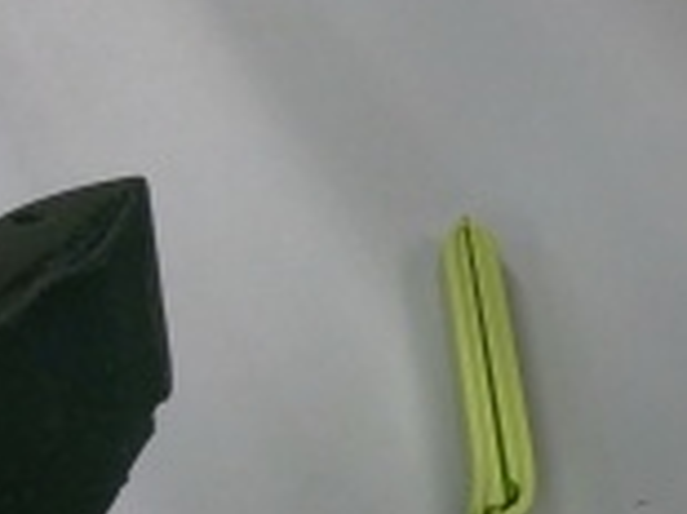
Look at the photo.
So how far away from us is the clip located at (489, 392) in this picture? A rough figure will do.
~17 centimeters
Measure the clip located at (489, 392) to the surface at (573, 383), straight line. A rough figure will do.
~2 centimeters
Guess how far the surface at (520, 414) is from the lens. A rough figure will do.
~17 centimeters
What's the z-distance of the surface at (339, 245) from the camera? A rough figure will do.
~20 centimeters
is the surface at (573, 396) nearer to camera compared to the surface at (68, 414)
No
The surface at (573, 383) is how far from the camera? A rough figure will do.
~18 centimeters
